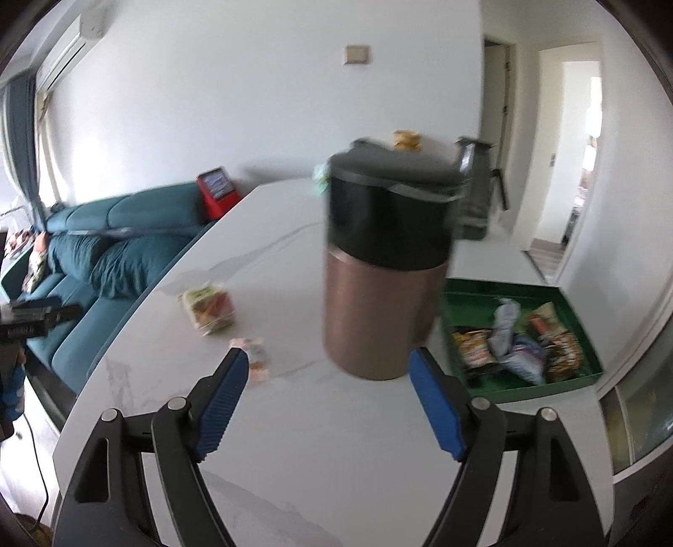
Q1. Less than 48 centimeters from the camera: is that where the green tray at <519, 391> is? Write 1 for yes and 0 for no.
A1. 1

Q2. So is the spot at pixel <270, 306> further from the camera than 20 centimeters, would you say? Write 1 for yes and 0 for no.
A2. 1

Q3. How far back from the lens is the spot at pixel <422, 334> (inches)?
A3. Approximately 11 inches.

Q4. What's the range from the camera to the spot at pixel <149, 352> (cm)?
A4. The spot at pixel <149, 352> sits about 32 centimeters away.

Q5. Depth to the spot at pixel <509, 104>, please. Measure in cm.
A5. Estimated at 146 centimeters.

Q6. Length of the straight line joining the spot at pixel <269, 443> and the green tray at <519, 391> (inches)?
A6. roughly 12 inches

